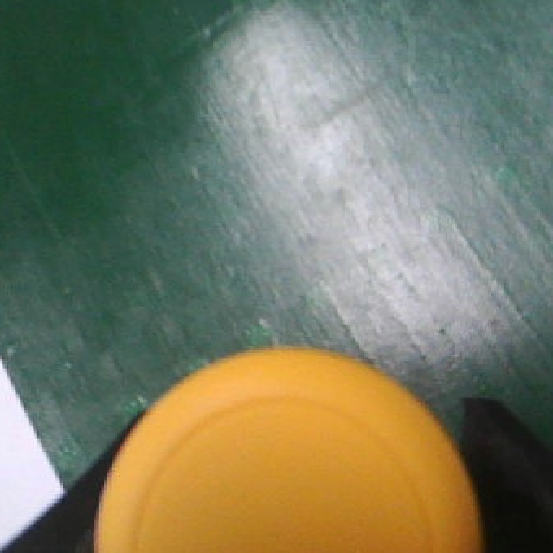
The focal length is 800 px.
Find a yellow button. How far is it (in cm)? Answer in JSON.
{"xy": [288, 513], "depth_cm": 8.0}
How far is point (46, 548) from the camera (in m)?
0.08
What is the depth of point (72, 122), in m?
0.18
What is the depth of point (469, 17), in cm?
16.3
